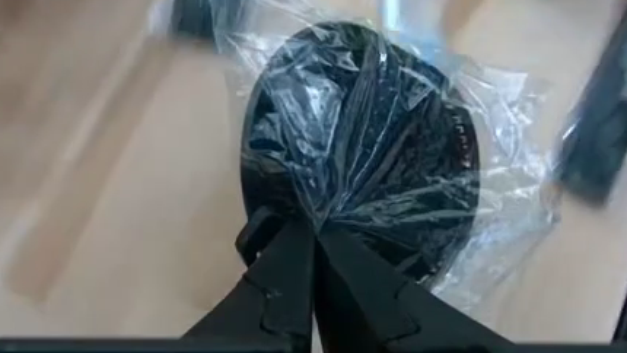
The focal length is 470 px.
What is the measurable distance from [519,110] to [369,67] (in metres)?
0.14

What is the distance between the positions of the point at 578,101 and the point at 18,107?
25.9cm

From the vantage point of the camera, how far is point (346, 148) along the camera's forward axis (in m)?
0.12

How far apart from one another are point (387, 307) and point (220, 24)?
0.528 ft

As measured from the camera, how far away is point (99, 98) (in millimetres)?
176

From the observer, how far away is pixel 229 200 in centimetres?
19.0

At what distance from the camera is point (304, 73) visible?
116mm

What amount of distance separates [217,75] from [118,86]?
4.0 centimetres

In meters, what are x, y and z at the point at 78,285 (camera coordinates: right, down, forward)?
(-0.088, 0.041, 0.168)

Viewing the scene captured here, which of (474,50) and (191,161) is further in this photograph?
(474,50)

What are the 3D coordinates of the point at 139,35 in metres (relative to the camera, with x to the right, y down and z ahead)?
(-0.071, -0.057, 0.183)

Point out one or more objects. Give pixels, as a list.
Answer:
- crinkled clear wrap (336, 215)

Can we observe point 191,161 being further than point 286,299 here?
Yes

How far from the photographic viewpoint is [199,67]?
19.0 cm

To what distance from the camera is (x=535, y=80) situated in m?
0.24

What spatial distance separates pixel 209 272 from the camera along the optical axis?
0.18 metres

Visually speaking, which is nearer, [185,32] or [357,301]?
[357,301]

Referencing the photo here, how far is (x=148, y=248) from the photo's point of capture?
178 mm
